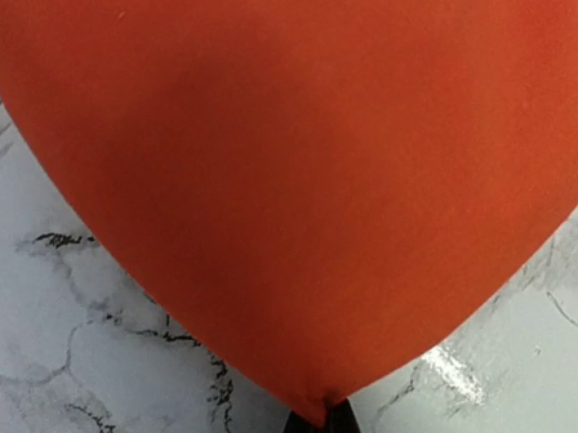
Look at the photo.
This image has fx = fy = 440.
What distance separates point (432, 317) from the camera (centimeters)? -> Looks like 9.6 cm.
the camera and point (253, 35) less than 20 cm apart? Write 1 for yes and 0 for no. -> 1
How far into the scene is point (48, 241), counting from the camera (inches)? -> 3.4 in, roughly.
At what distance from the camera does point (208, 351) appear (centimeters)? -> It's roughly 9.4 cm from the lens.
